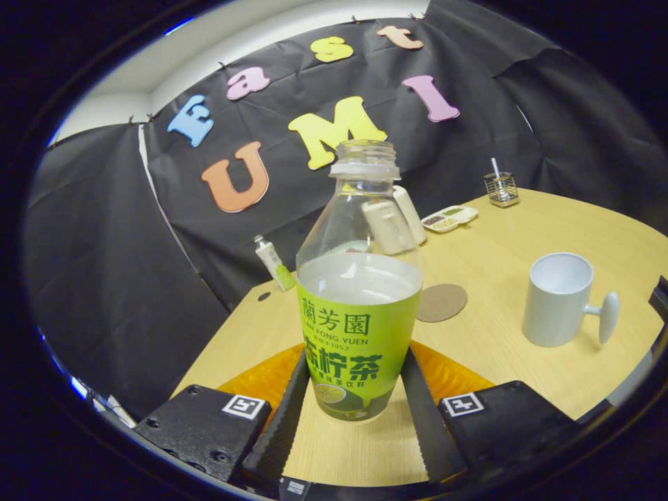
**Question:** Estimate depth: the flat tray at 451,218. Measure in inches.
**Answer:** 23.9 in

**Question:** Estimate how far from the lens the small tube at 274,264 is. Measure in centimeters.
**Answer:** 66.0 cm

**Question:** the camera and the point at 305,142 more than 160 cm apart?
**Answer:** no

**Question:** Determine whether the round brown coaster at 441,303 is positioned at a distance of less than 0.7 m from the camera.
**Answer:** yes

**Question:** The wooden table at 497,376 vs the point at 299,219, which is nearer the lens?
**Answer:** the wooden table at 497,376

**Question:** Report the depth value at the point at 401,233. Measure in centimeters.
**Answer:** 9.8 cm

